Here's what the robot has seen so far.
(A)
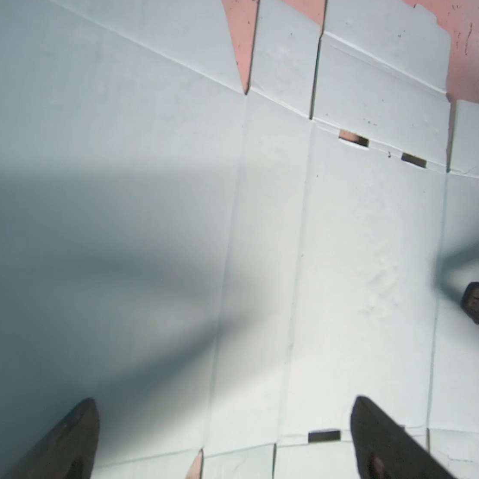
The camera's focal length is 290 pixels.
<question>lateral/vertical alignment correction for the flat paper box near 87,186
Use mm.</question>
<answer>Correction is 45 mm to the left and 60 mm up.</answer>
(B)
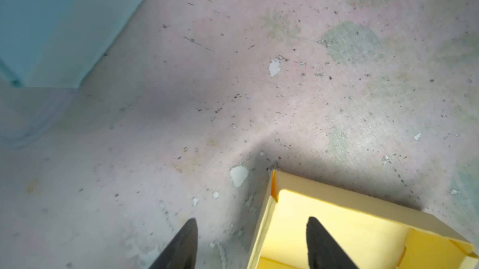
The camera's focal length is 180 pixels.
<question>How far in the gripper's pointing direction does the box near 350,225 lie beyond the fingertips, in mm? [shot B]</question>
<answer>Roughly 57 mm.</answer>
